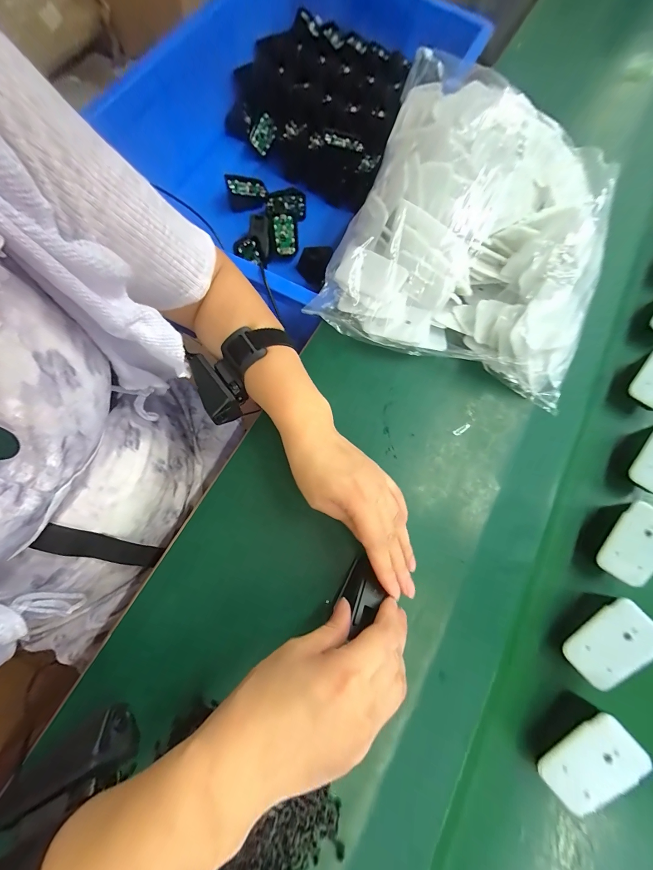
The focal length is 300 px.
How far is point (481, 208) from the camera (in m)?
0.277
